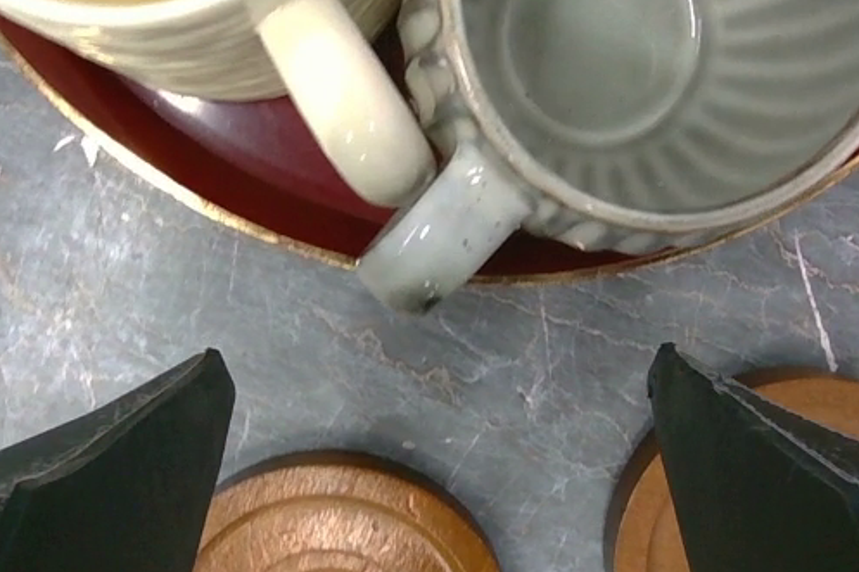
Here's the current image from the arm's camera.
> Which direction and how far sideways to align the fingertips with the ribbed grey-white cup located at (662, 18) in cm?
6 centimeters right.
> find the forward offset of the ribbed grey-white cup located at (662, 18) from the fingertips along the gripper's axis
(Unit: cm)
10 centimeters.
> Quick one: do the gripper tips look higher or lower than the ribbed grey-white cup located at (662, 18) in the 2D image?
Lower.
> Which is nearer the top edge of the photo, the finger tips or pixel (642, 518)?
The finger tips.
